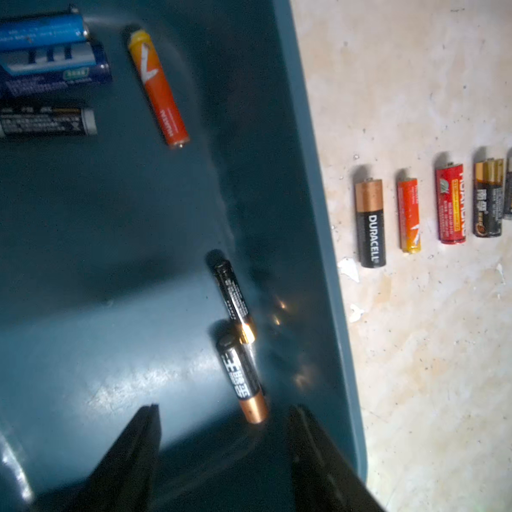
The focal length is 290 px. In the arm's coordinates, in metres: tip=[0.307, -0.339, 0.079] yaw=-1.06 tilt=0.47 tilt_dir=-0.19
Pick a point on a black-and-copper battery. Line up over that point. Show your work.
Black-and-copper battery: pixel (237, 361)
Spot straight below the gripper: (195, 345)
Gap right in the picture ≈ 0.021 m
Gap up in the picture ≈ -0.008 m
Picture right, in the arm's axes = (cos(yaw), sin(yaw)) = (cos(-1.06), sin(-1.06)) = (0.489, -0.872)
Picture up, in the arm's axes = (-sin(yaw), cos(yaw)) = (0.872, 0.489)
Move = gap right × picture right + gap up × picture up = 0.021 × (0.489, -0.872) + (-0.008) × (0.872, 0.489) = (0.003, -0.022) m
New position = tip + move = (0.307, -0.339) + (0.003, -0.022) = (0.310, -0.361) m
Distance to move = √(0.003² + (-0.022)²) = 0.022 m
Lined up before the move (within 0.02 m)? 0.022 ≥ 0.02, so no
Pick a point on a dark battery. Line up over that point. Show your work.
Dark battery: pixel (222, 269)
Spot straight below the gripper: (195, 345)
Gap right in the picture ≈ 0.013 m
Gap up in the picture ≈ 0.038 m
Picture right, in the arm's axes = (cos(yaw), sin(yaw)) = (cos(-1.06), sin(-1.06)) = (0.489, -0.872)
Picture up, in the arm's axes = (-sin(yaw), cos(yaw)) = (0.872, 0.489)
Move = gap right × picture right + gap up × picture up = 0.013 × (0.489, -0.872) + 0.038 × (0.872, 0.489) = (0.039, 0.007) m
New position = tip + move = (0.307, -0.339) + (0.039, 0.007) = (0.346, -0.332) m
Distance to move = √(0.039² + 0.007²) = 0.040 m
Lined up before the move (within 0.02 m)? 0.040 ≥ 0.02, so no
